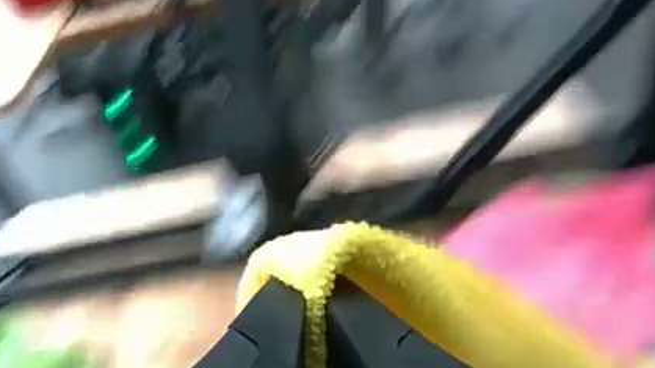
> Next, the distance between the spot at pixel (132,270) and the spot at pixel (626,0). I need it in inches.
roughly 19.6 in
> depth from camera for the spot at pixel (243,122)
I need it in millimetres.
roughly 436 mm
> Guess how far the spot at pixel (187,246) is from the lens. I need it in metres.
roughly 0.531 m
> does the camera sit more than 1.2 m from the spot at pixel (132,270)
no
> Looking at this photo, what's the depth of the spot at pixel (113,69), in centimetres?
roughly 186.3 cm
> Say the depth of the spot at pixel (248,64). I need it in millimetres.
roughly 434 mm
